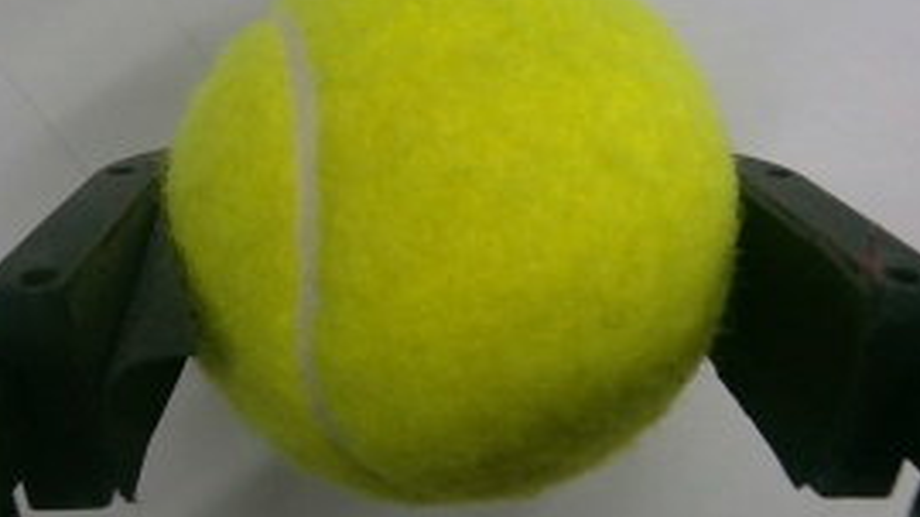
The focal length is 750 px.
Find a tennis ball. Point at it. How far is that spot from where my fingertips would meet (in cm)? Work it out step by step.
Where the fingertips would meet: at (440, 214), depth ≈ 10.8 cm
Tennis ball: at (453, 217), depth ≈ 5.9 cm
Ahead = object depth - fingertip depth = 5.9 - 10.8 = -4.9 cm
Right of the fingertips ≈ -0.1 cm
Down from the fingertips ≈ 0.2 cm
Distance = √(ahead² + right² + down²) = √((-4.9)² + (-0.1)² + 0.2²) = 4.9 cm
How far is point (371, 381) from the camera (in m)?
0.062
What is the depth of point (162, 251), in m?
0.083
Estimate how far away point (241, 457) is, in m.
0.136
